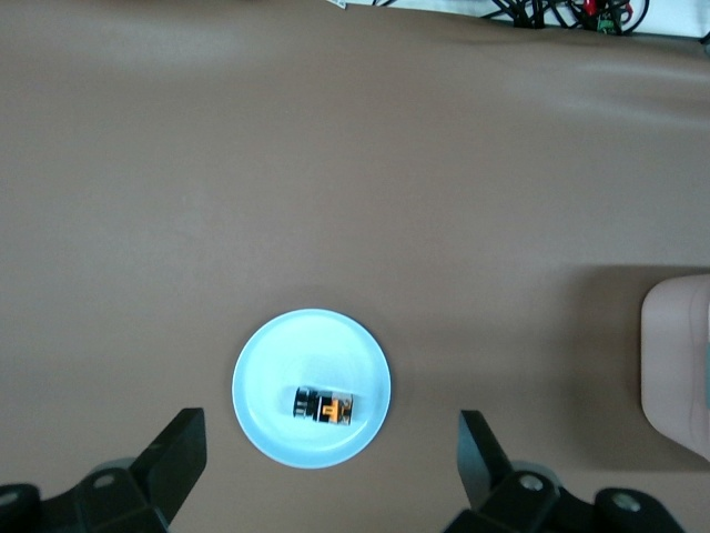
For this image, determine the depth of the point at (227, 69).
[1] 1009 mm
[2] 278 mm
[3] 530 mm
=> 3
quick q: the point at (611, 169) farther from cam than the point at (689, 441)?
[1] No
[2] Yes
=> 2
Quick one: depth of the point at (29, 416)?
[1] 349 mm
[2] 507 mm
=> 2
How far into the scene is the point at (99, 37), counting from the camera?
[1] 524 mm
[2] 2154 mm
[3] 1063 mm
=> 1
